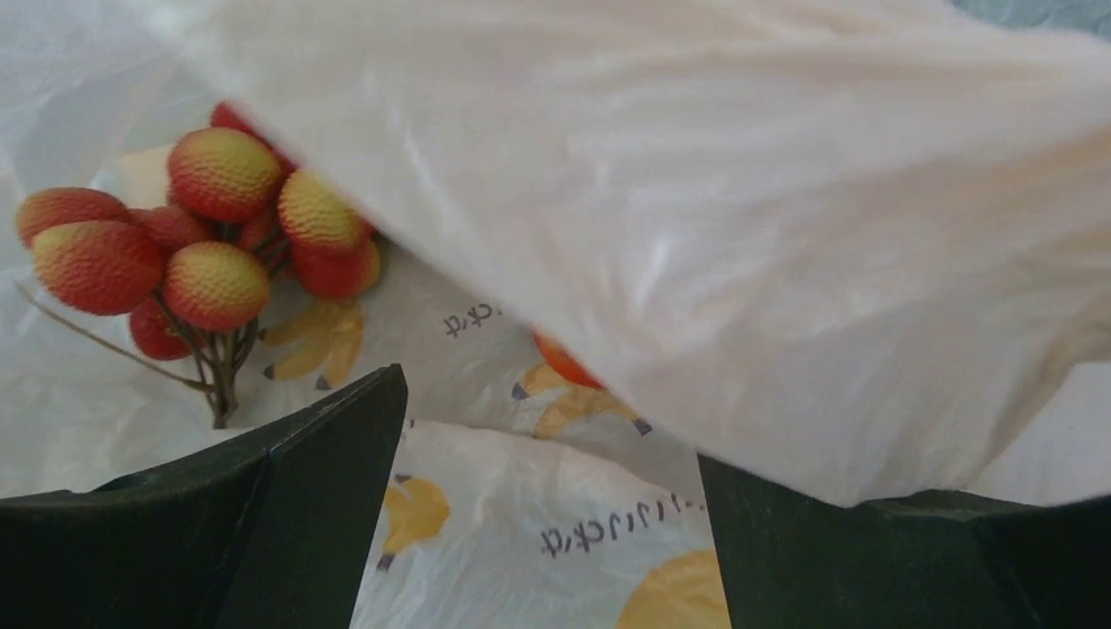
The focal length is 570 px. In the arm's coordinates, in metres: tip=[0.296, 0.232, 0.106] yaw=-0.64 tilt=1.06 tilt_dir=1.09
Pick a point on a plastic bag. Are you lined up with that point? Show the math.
Plastic bag: pixel (769, 190)
Going straight down, the gripper lands at: (606, 391)
Gap right in the picture ≈ 0.065 m
Gap up in the picture ≈ 0.076 m
Picture right, in the arm's axes = (cos(yaw), sin(yaw)) = (cos(-0.64), sin(-0.64)) = (0.802, -0.597)
Picture up, in the arm's axes = (-sin(yaw), cos(yaw)) = (0.597, 0.802)
Move = gap right · picture right + gap up · picture up = 0.065 · (0.802, -0.597) + 0.076 · (0.597, 0.802) = (0.098, 0.022) m
Goal = tip + move = (0.296, 0.232) + (0.098, 0.022) = (0.394, 0.254) m
Distance to move = √(0.098² + 0.022²) = 0.100 m
Lined up (within 0.02 m)? 0.100 ≥ 0.02, so no
